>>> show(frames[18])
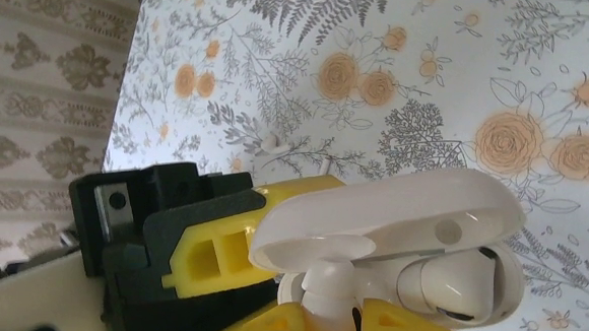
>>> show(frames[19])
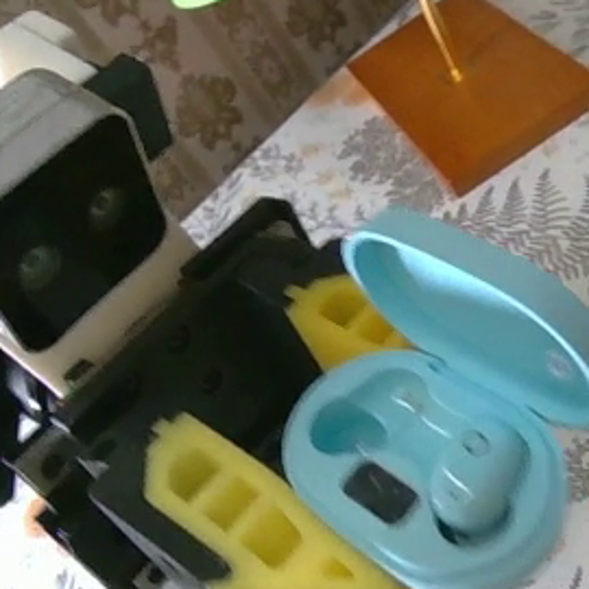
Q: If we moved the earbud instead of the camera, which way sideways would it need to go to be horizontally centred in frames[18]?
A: left
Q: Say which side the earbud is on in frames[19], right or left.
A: right
